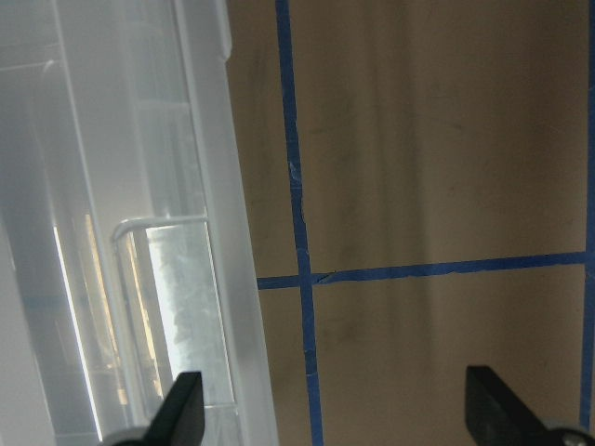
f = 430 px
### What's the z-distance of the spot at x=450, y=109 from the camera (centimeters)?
Depth: 33.3 cm.

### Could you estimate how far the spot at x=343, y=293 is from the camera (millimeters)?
Close to 358 mm.

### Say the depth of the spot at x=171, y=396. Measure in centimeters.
That's 12.8 cm.

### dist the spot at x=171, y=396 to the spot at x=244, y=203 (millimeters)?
Estimated: 222 mm.

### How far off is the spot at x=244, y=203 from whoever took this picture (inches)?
13.4 in.

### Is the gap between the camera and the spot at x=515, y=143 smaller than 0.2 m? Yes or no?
No.

